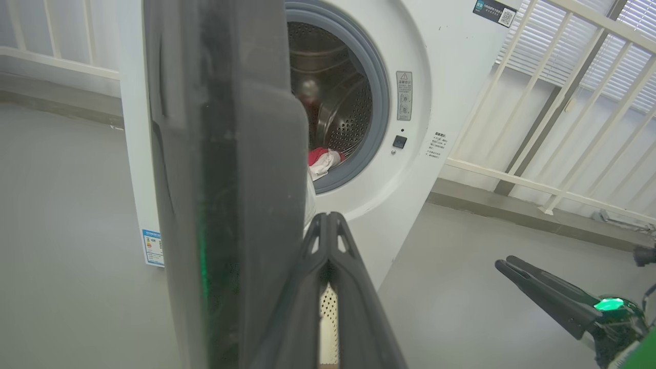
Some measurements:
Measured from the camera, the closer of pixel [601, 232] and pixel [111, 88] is pixel [111, 88].
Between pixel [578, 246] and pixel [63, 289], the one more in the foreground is pixel [63, 289].
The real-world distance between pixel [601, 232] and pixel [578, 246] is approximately 25.0 cm.
